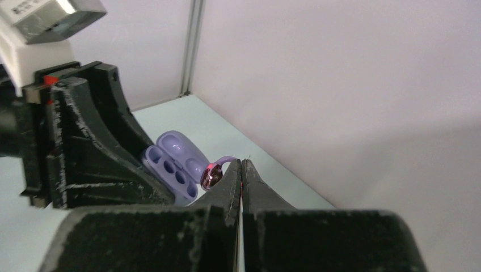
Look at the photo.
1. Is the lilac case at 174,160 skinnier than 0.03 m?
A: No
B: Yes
A: No
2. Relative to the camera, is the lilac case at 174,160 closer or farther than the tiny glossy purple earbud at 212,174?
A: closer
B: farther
B: farther
